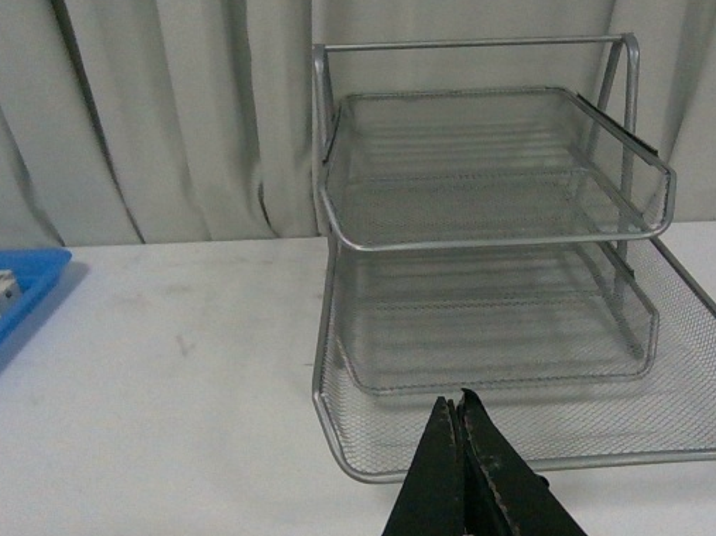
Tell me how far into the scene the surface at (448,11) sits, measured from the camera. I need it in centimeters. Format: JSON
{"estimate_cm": 60.9}

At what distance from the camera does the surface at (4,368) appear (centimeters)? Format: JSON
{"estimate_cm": 55.8}

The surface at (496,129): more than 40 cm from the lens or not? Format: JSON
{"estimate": true}

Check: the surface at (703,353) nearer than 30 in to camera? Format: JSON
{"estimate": true}

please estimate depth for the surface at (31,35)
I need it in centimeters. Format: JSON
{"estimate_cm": 60.2}

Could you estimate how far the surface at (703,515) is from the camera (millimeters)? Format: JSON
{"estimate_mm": 371}

